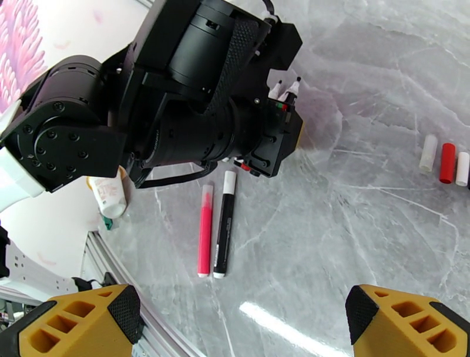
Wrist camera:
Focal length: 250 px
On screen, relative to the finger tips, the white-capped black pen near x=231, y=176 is higher.
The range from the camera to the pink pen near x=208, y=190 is 0.364 m.
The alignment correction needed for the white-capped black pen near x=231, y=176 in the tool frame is 0.016 m to the left and 0.066 m down.
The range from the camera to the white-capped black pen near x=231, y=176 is 0.339 m.
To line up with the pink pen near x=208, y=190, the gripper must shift left.
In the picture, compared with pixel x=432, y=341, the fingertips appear higher.
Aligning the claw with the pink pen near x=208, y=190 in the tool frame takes 0.050 m to the left and 0.096 m down.
